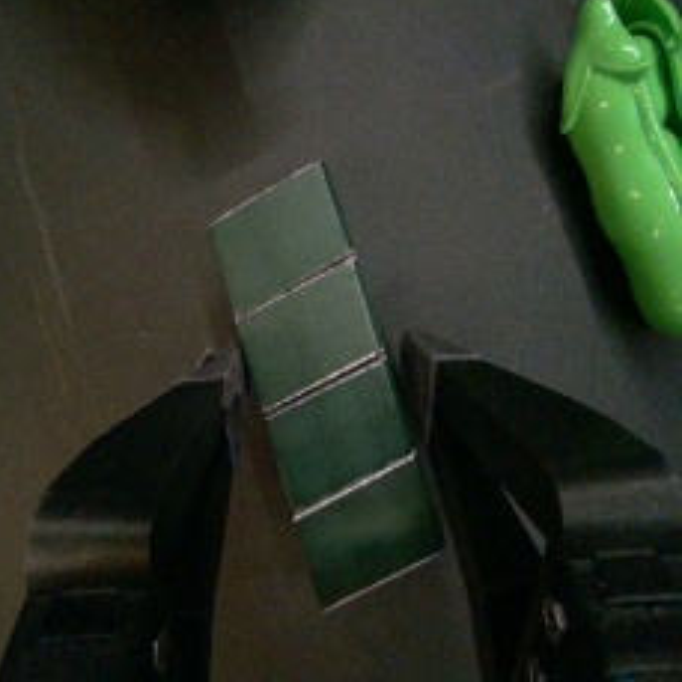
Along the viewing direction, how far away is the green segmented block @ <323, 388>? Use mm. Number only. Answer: 124
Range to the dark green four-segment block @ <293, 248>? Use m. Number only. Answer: 0.128
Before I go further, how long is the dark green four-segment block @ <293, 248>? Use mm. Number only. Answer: 34
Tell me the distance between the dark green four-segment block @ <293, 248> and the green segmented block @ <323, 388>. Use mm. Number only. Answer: 29
